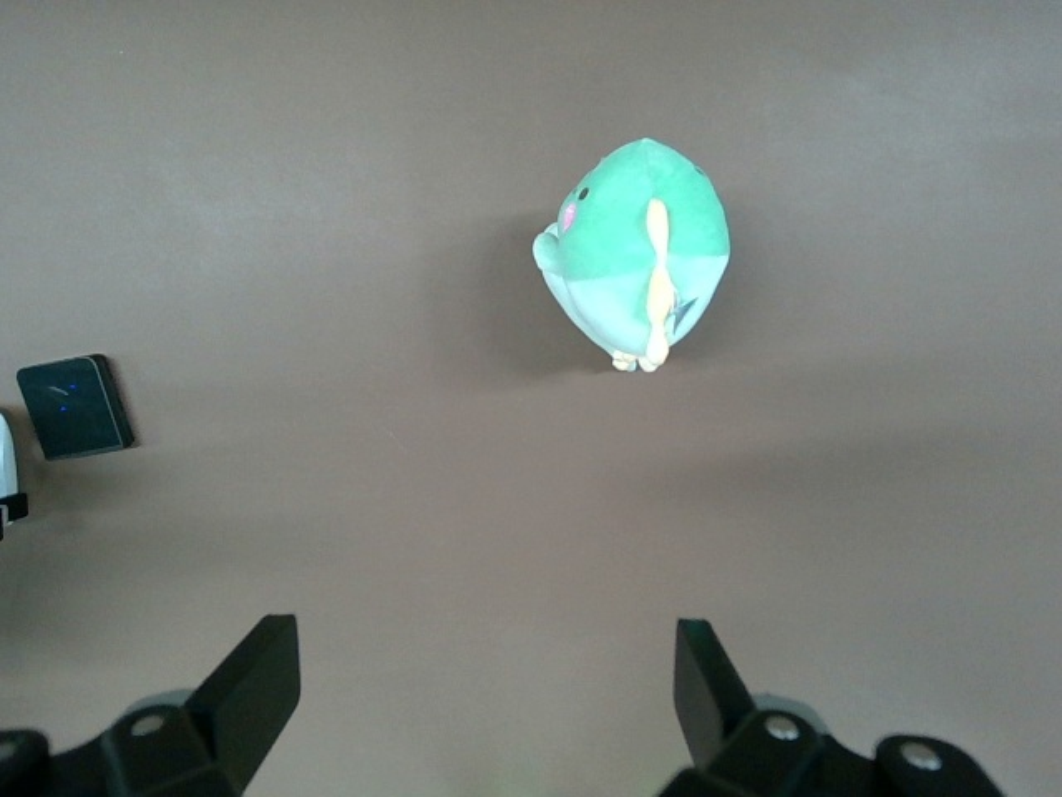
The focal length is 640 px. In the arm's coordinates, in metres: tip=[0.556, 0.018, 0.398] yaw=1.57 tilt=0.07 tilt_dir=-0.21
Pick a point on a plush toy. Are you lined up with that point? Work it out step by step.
Plush toy: pixel (633, 256)
Spot straight below the gripper: (524, 385)
Offset right in the image ~ 0.067 m
Offset up in the image ~ 0.102 m
Image right, in the arm's axes = (cos(yaw), sin(yaw)) = (cos(1.57), sin(1.57)) = (0.001, 1.000)
Image up, in the arm's axes = (-sin(yaw), cos(yaw)) = (-1.000, 0.001)
Move = offset right * image right + offset up * image up = 0.067 * (0.001, 1.000) + 0.102 * (-1.000, 0.001) = (-0.102, 0.067) m
Goal = tip + move = (0.556, 0.018) + (-0.102, 0.067) = (0.454, 0.085) m
Distance to move = sqrt((-0.102)**2 + 0.067**2) = 0.122 m
Lined up (within 0.02 m)? 0.122 >= 0.02, so no
